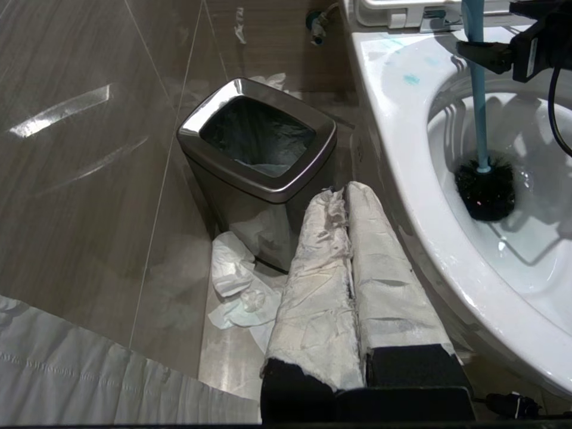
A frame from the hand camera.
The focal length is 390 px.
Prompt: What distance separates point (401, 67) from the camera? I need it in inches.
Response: Maybe 19.1in.

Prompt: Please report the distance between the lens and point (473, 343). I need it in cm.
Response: 35.1cm.

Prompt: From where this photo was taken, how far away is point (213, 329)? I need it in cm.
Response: The depth is 77.0cm.

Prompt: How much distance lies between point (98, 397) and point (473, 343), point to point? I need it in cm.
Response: Close to 30.8cm.

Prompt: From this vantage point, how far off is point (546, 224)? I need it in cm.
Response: That's 53.3cm.

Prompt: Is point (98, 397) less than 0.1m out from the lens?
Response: Nope.

